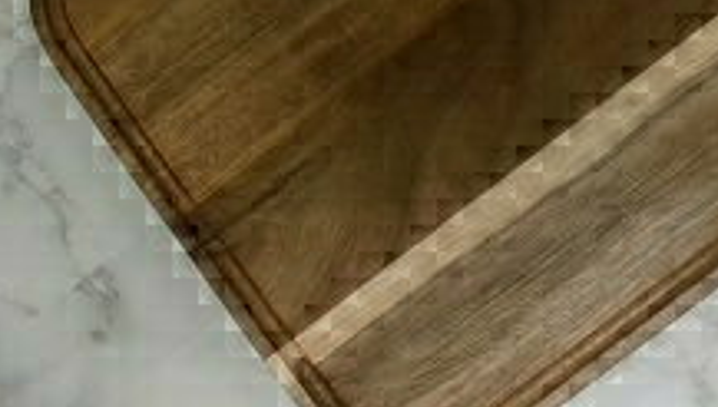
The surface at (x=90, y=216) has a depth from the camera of 19.0 inches.
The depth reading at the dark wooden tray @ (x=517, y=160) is 17.3 inches.
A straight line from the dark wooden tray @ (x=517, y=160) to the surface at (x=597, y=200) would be 1.5 inches long.
